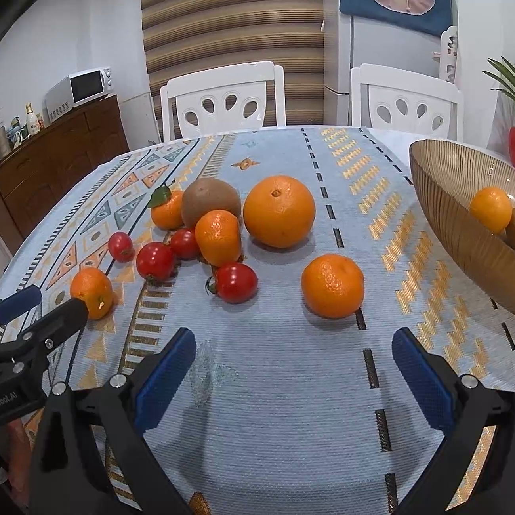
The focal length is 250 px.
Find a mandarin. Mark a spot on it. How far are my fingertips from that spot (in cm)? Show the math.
Where the fingertips would meet: at (294, 329), depth ≈ 12.9 cm
Mandarin: at (332, 284), depth ≈ 14.3 cm
Forward = object depth - fingertip depth = 14.3 - 12.9 = 1.4 cm
Right of the fingertips ≈ 2.3 cm
Down from the fingertips ≈ -2.3 cm
Total distance = √(forward² + right² + down²) = √(1.4² + 2.3² + (-2.3)²) = 3.5 cm
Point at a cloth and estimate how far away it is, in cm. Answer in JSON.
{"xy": [291, 415], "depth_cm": 11.7}
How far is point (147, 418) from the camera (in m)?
0.057
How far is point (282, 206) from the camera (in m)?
0.174
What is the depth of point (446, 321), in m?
0.152
